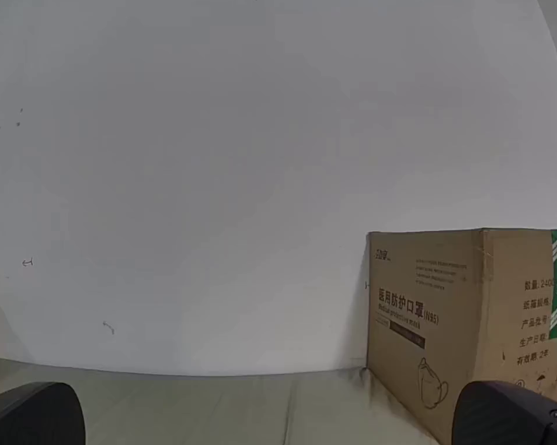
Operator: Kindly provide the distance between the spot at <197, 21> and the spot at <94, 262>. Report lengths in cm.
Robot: 98.1
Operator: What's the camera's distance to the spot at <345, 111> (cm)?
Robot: 116.3
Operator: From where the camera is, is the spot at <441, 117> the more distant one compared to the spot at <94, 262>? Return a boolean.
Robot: true
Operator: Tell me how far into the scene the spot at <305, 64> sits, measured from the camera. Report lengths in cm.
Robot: 115.4
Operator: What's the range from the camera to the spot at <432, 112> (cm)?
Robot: 119.9
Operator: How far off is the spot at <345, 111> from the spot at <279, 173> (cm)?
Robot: 34.5
